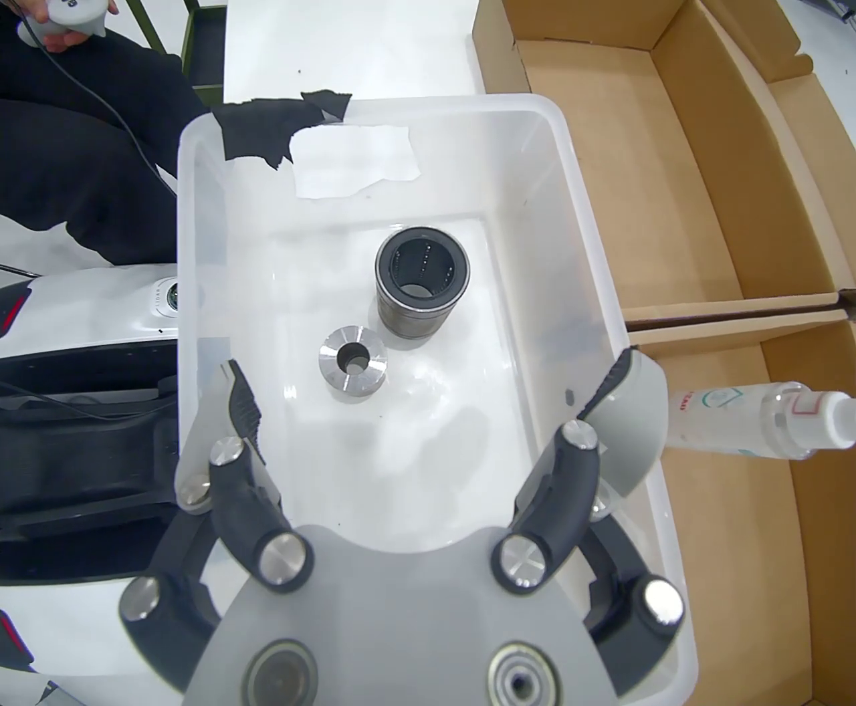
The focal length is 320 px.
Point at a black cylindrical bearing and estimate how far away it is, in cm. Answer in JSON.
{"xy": [422, 280], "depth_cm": 23.0}
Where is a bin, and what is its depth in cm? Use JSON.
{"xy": [374, 105], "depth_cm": 15.7}
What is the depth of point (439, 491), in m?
0.216
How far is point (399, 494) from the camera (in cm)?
21.4
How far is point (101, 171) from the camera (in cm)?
36.6
